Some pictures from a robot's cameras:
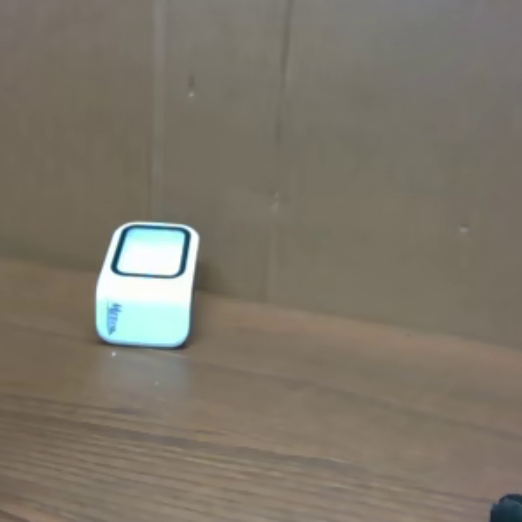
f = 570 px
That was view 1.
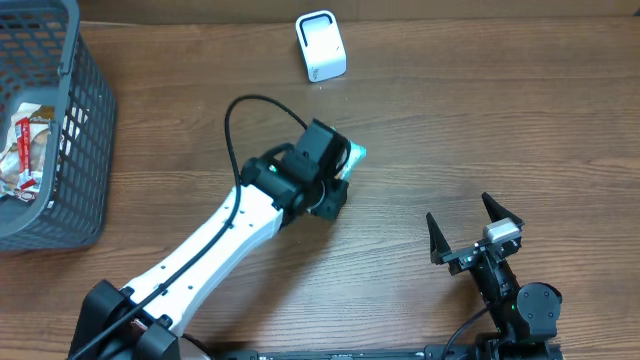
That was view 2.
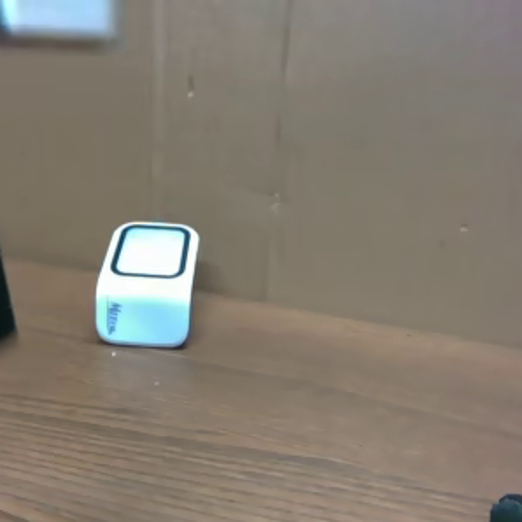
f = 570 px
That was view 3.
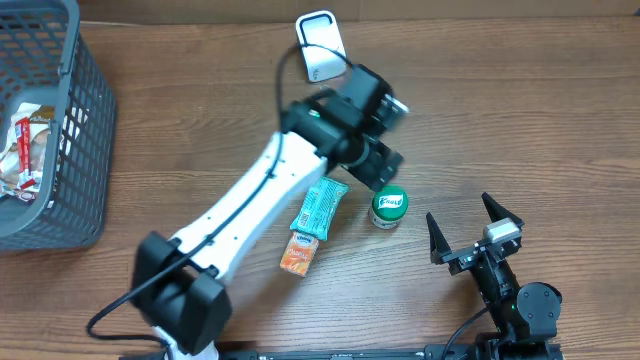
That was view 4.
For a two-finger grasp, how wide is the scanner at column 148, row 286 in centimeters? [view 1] 9.1
